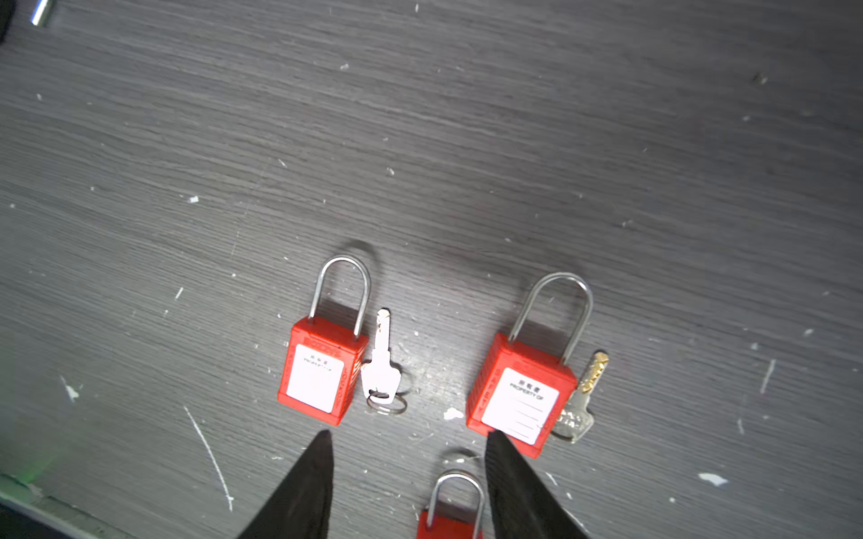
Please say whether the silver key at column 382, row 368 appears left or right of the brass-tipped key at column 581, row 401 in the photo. Left
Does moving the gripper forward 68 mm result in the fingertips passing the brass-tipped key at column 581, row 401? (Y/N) Y
